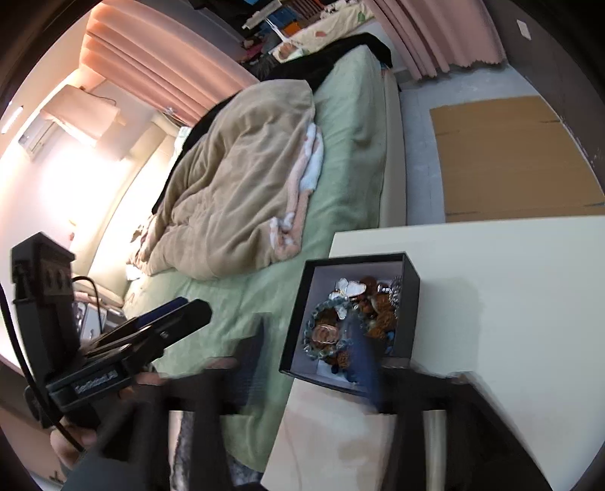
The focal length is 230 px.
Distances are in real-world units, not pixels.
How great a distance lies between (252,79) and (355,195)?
159.3 centimetres

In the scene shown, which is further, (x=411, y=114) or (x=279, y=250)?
(x=411, y=114)

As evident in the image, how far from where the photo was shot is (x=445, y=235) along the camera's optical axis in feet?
0.688

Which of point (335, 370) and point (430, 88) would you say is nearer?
point (335, 370)

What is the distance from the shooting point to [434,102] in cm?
87.8

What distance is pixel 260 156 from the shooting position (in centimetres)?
45.1

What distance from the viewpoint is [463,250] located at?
0.626 feet

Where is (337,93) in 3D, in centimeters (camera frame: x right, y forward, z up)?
(9.3, 55.6, 49.0)

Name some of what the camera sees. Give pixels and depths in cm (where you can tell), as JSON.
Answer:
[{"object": "white butterfly ornament", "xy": [350, 289], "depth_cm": 22.5}, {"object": "clear bead bracelet", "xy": [321, 336]}]

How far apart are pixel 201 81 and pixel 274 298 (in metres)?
1.949

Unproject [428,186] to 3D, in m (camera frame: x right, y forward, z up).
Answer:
(0.452, 0.743, 0.271)

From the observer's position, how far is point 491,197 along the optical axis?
56.3 centimetres

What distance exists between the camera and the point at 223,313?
0.401m

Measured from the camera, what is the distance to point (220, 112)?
55.7 cm

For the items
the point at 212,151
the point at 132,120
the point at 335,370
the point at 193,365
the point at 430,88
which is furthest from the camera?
the point at 132,120

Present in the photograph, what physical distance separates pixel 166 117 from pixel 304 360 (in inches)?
98.19

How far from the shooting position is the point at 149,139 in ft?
5.423

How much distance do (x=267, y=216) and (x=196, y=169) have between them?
472 mm
